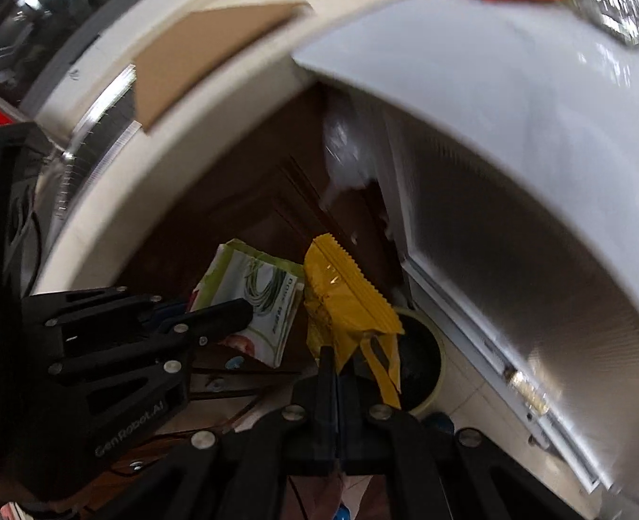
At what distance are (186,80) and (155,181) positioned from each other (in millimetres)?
103

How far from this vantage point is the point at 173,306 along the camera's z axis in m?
0.139

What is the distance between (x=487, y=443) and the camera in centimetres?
5.5

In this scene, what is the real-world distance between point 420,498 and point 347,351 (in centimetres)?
6.6

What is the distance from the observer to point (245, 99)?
17.1 centimetres

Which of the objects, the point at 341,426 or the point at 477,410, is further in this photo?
the point at 477,410

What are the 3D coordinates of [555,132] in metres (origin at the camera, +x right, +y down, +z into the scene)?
(0.102, -0.059, 0.087)

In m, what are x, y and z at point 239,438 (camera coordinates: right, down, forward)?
(-0.023, 0.050, 0.069)

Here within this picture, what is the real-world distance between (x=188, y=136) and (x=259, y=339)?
5.37 inches

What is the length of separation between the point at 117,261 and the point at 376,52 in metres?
0.223

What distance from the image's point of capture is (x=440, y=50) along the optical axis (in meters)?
0.123

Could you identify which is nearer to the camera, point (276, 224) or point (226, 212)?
point (226, 212)

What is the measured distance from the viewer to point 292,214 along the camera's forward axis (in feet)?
1.005

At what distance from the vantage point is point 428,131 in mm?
125

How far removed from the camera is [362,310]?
10.9 cm

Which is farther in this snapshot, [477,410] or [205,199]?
[477,410]

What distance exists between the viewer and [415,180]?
0.807ft

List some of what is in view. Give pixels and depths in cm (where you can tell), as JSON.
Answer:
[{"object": "round bin", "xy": [432, 359]}, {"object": "yellow wrapper", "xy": [346, 303], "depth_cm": 11.3}]
